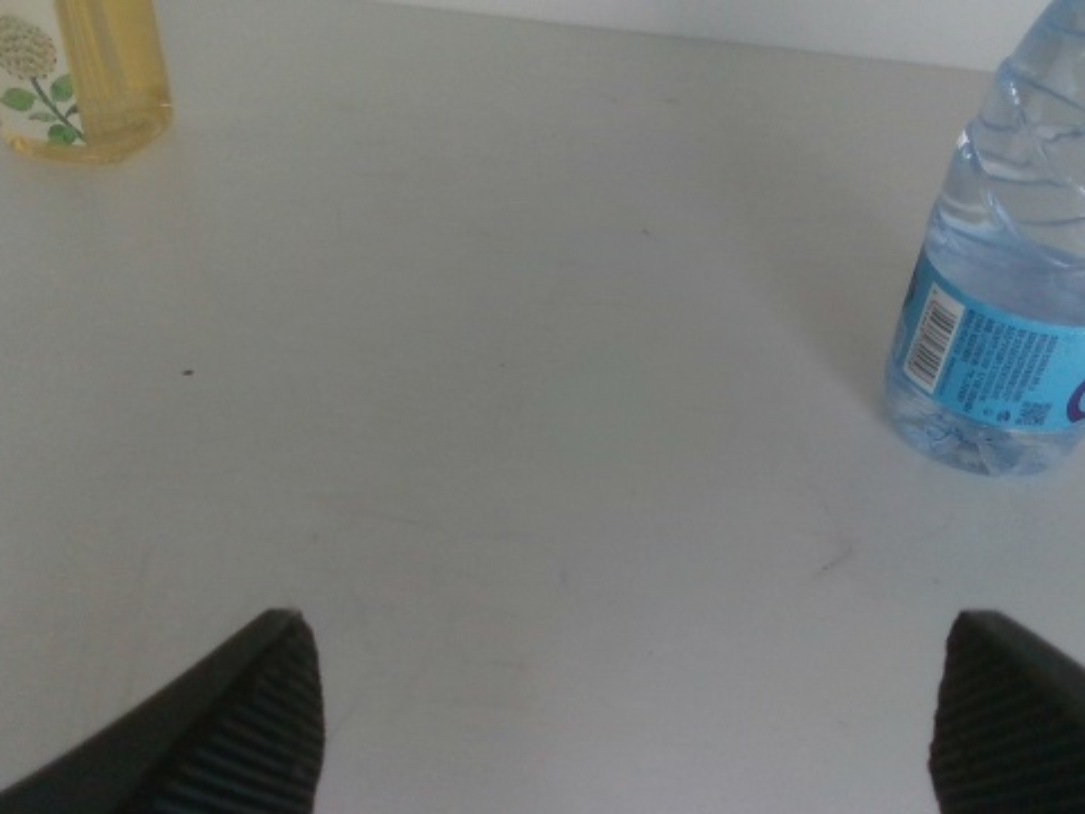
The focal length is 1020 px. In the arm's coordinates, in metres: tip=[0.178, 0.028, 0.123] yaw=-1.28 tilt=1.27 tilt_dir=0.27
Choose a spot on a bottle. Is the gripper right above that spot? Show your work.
Bottle: at (1061, 211)
Spot straight below the gripper: below the image
Gap right in the image ≈ 0.117 m
Gap up in the image ≈ 0.164 m
Image right, in the arm's axes = (cos(yaw), sin(yaw)) = (cos(-1.28), sin(-1.28)) = (0.287, -0.958)
Image up, in the arm's axes = (-sin(yaw), cos(yaw)) = (0.958, 0.287)
Move = gap right * image right + gap up * image up = 0.117 * (0.287, -0.958) + 0.164 * (0.958, 0.287) = (0.191, -0.065) m
Target = tip + move = (0.178, 0.028) + (0.191, -0.065) = (0.369, -0.037) m
Length of the move = sqrt(0.191^2 + (-0.065)^2) = 0.202 m
Lined up (within 0.02 m)? 0.202 >= 0.02, so no
